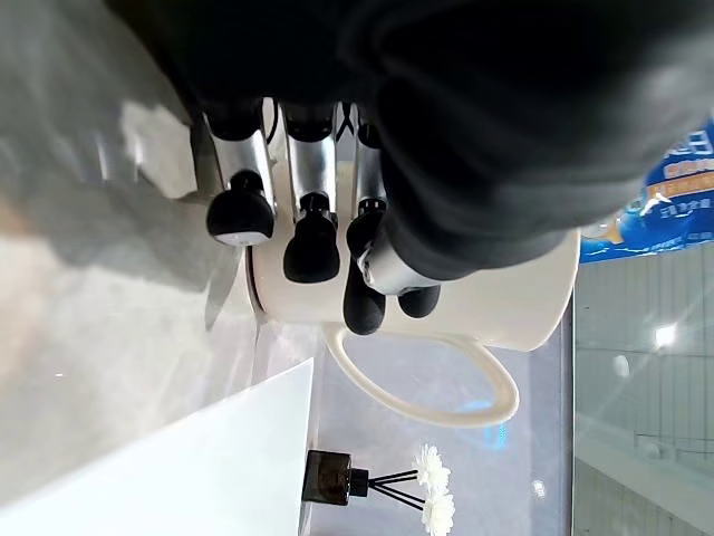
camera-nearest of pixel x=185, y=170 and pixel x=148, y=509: Pixel x=148, y=509
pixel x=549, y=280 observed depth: 17.0cm
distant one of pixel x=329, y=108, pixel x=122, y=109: Pixel x=329, y=108
